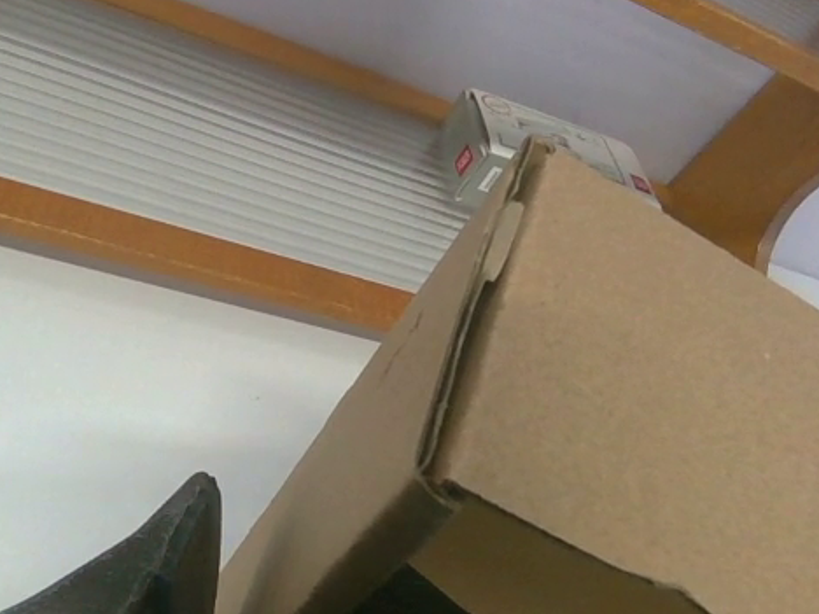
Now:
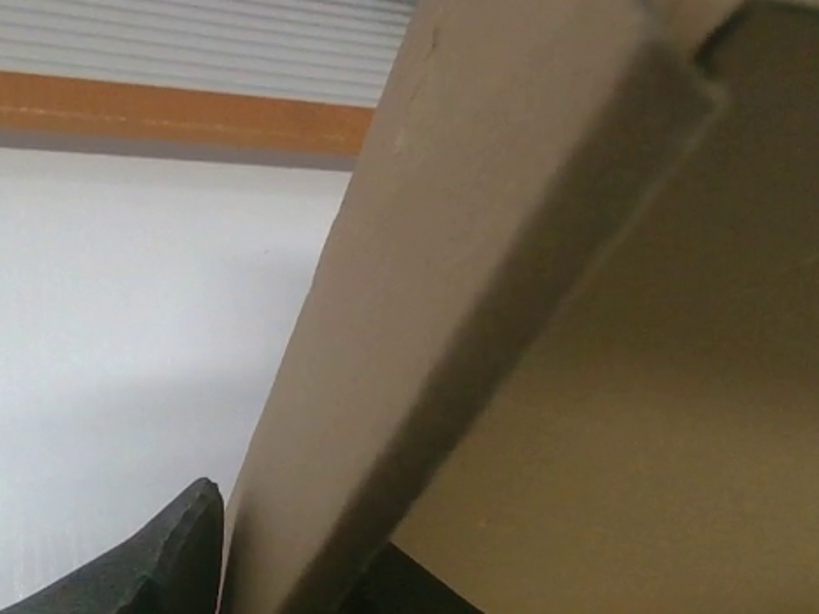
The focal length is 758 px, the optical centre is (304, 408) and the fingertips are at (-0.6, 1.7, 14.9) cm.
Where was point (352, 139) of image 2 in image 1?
[359, 313]
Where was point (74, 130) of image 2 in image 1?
[106, 256]
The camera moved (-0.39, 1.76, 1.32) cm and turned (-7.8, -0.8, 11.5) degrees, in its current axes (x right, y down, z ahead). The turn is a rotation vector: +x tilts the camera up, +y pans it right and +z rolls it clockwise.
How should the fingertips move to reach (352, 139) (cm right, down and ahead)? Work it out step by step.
Same point in image 1: (359, 313)
Lens distortion: small
Without the rotation = (359, 313) rotated by (7.8, 0.8, -11.5) degrees = (340, 196)
Disparity in y = 196 - 139 = 57 px
Pixels from centre = 196 - 408 = -212 px
Depth = (focal length · move down - pixels from centre · move ahead) / disparity = (758 · 1.76 - (-212) · 1.32) / 57 = (1334.08 - (-279.84)) / 57 = 1613.92 / 57 = 28.3 cm
Right of the camera = (x - centre x) · depth / focal length = (352 - 304) · 28.3 / 758 = 1.8 cm
Down from the camera = (y - centre y) · depth / focal length = (139 - 408) · 28.3 / 758 = -10.0 cm
From the fingertips = (right, down, depth) - fingertips = (1.8, -10.0, 28.3) - (-0.6, 1.7, 14.9) = (2.4, -11.7, 13.4) cm
Would closing now pinch that exact spot? no
